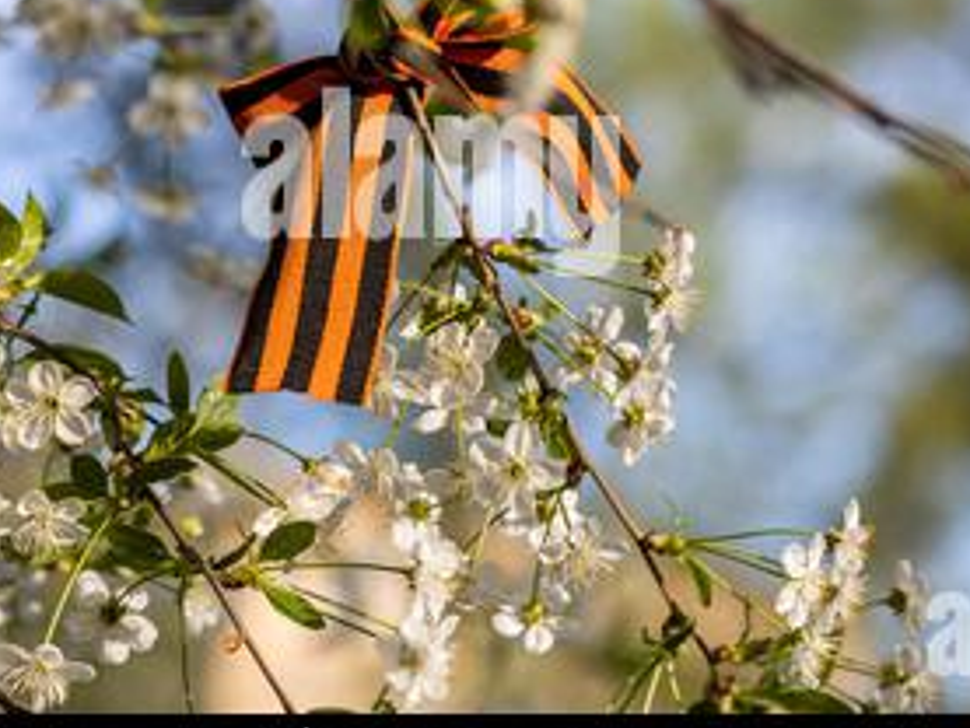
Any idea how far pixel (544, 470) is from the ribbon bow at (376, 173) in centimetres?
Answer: approx. 8.2 cm
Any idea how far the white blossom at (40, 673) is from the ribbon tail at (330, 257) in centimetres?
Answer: approx. 11.9 cm
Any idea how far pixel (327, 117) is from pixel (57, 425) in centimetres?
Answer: approx. 9.7 cm
